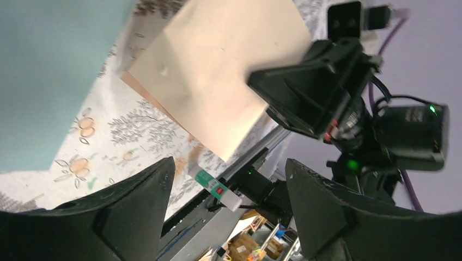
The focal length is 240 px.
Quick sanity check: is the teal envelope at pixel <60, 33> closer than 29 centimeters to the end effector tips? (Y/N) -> Y
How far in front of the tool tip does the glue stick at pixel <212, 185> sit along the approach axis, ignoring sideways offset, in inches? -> The glue stick at pixel <212, 185> is 2.7 inches ahead.
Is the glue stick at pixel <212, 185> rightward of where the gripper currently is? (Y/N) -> N
